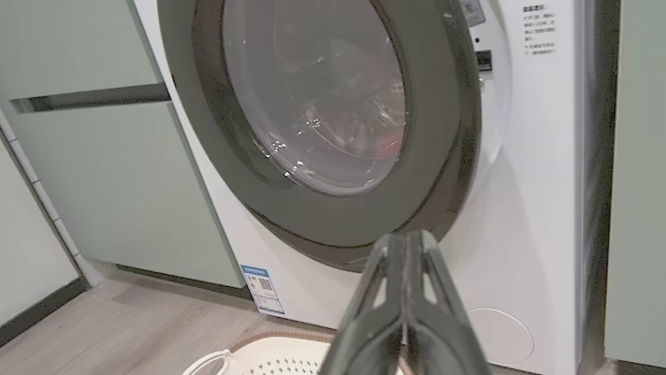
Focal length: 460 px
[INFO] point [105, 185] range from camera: 1050 mm
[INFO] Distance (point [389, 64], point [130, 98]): 516 mm
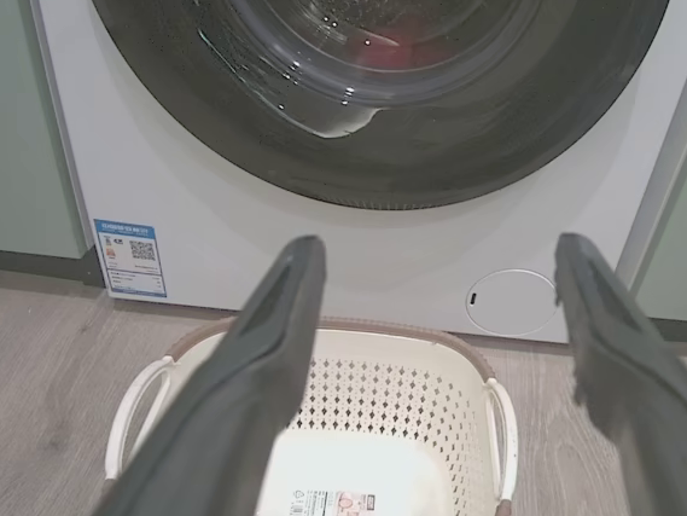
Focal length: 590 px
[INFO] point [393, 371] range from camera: 631 mm
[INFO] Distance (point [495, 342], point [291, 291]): 747 mm
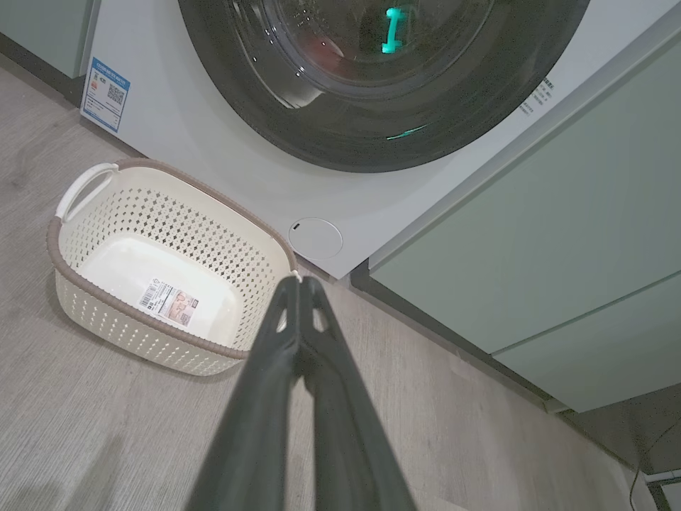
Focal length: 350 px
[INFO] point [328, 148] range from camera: 536 mm
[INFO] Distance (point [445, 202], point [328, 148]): 243 mm
